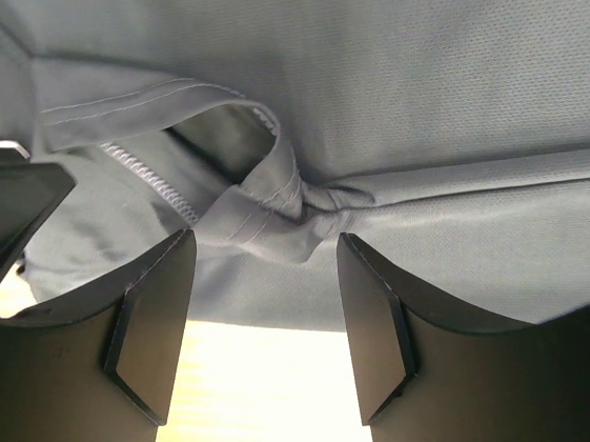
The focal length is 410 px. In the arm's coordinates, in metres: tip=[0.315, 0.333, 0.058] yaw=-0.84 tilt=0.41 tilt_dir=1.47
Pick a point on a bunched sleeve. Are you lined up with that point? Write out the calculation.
Bunched sleeve: pixel (270, 217)
Where the gripper would land: (277, 214)
Gap right in the picture ≈ -0.003 m
Gap up in the picture ≈ -0.002 m
Picture right, in the arm's axes = (cos(yaw), sin(yaw)) = (cos(-0.84), sin(-0.84)) = (0.667, -0.745)
Picture up, in the arm's axes = (-sin(yaw), cos(yaw)) = (0.745, 0.667)
Move = gap right · picture right + gap up · picture up = -0.003 · (0.667, -0.745) + (-0.002) · (0.745, 0.667) = (-0.003, 0.001) m
Target = tip + move = (0.315, 0.333) + (-0.003, 0.001) = (0.312, 0.334) m
Distance to move = √((-0.003)² + 0.001²) = 0.003 m
Lined up (within 0.02 m)? 0.003 < 0.02, so yes
